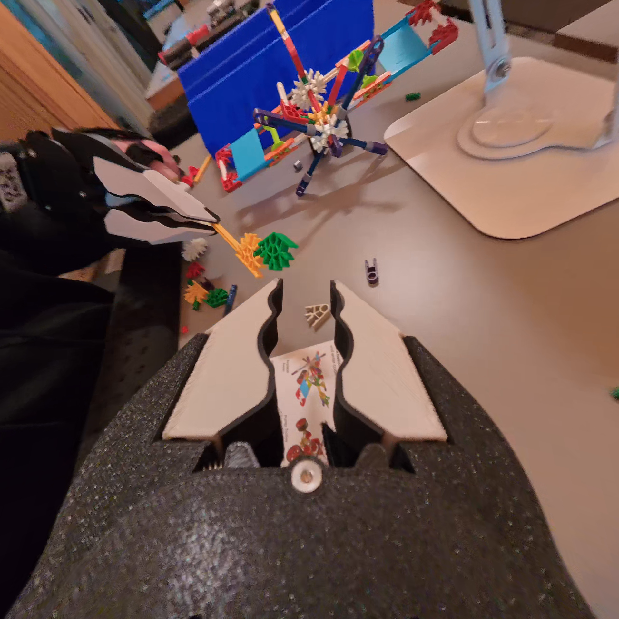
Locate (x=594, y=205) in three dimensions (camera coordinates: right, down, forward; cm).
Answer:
(20.4, -7.4, 18.5)

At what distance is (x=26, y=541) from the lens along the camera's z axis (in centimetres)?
21.0

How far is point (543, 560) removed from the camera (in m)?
0.04

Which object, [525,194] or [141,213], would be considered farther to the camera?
[141,213]

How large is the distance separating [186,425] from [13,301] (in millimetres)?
363

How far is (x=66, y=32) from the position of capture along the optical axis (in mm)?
3063

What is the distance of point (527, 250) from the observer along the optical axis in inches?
7.54

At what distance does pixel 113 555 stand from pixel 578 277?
0.827 feet

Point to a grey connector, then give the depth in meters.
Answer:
[316,314], 0.232 meters

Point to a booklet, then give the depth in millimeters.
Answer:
[310,395], 190 millimeters

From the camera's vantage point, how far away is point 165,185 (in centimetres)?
21.7

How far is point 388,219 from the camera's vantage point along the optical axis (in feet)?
0.84

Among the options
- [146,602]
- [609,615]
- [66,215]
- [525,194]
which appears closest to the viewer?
[146,602]

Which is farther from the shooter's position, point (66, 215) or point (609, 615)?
point (66, 215)

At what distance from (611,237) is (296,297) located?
0.23 m

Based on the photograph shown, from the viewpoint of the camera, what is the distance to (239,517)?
46 millimetres

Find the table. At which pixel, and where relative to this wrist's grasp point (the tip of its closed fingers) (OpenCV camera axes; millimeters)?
(468, 318), offset (113, 21, 32)

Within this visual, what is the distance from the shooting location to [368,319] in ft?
0.34

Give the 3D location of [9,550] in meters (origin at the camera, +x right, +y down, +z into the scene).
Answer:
(-0.232, 0.186, 0.201)

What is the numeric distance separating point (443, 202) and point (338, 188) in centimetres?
12.0
